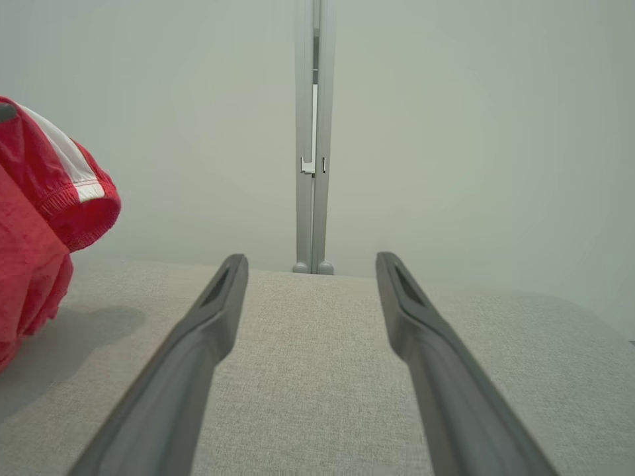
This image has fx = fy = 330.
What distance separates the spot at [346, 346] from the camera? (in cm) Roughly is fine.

33 cm.

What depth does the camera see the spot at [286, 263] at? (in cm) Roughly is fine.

76 cm.

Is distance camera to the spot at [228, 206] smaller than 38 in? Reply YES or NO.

YES.

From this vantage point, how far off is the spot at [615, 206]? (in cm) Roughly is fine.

66 cm.

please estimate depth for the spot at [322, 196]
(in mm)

697 mm.

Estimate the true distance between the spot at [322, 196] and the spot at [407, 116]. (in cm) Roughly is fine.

23 cm.

